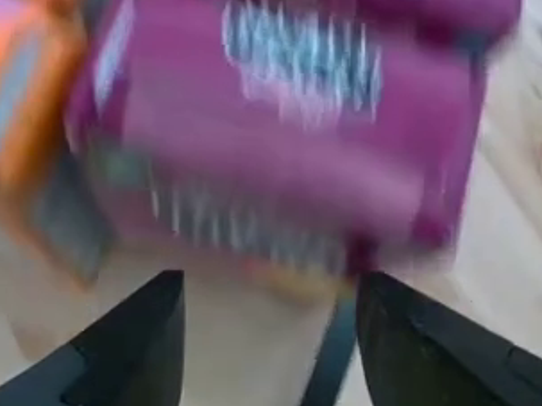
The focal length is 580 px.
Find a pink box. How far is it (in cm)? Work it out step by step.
Location: (274, 124)
Opposite edges: (72, 96), (466, 180)
Size in pixels = sqrt((466 - 72)^2 + (180 - 96)^2) = 403 px
Real size ≈ 7.3 cm
Depth = focal length * real size / size in pixels = 580 * 7.3 / 403 = 10.5 cm
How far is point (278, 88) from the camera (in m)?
0.105
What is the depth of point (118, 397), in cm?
6.2
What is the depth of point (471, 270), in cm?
37.9
